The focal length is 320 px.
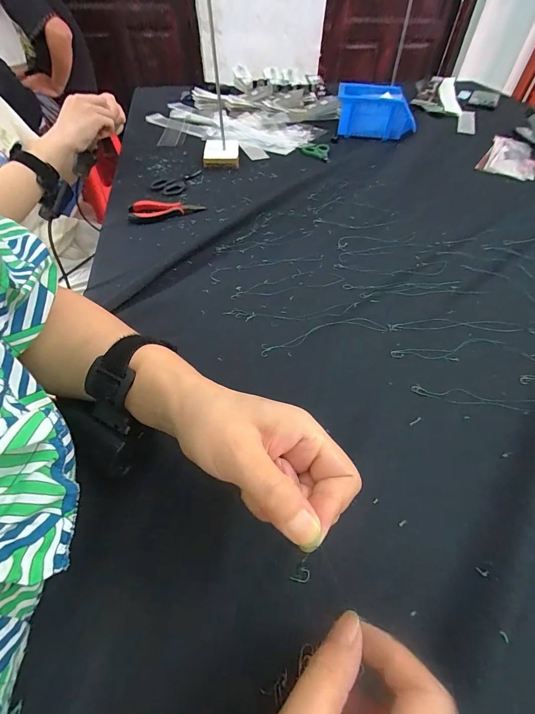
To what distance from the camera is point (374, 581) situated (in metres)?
0.22

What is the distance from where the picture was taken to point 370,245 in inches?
18.70

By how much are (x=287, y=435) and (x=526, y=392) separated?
0.917 ft

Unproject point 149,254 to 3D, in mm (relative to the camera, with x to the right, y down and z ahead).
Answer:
(-169, -146, 453)

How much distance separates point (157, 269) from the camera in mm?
431

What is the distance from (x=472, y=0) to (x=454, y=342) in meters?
2.60

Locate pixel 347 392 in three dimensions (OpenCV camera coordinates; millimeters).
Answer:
(79, 35, 313)

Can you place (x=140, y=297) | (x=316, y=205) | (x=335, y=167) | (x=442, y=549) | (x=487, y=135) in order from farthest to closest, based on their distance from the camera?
(x=487, y=135), (x=335, y=167), (x=316, y=205), (x=140, y=297), (x=442, y=549)

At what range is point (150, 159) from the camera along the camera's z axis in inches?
25.82

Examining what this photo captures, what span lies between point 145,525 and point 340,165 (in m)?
0.69

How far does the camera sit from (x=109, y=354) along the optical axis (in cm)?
23.7

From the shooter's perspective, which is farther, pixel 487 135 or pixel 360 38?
pixel 360 38

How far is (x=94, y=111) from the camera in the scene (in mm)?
514

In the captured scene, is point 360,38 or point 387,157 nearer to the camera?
point 387,157

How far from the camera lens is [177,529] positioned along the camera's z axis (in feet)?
0.81

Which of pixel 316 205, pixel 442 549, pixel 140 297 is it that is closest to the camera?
pixel 442 549

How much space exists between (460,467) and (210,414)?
0.736 feet

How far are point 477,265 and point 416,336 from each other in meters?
0.18

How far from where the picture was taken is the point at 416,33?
170.7 cm

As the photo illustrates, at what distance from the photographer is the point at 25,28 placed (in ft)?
4.24

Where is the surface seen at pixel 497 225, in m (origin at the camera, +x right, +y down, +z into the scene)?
(0.377, -0.215, 0.520)

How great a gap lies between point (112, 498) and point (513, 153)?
3.262ft

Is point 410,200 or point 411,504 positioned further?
point 410,200
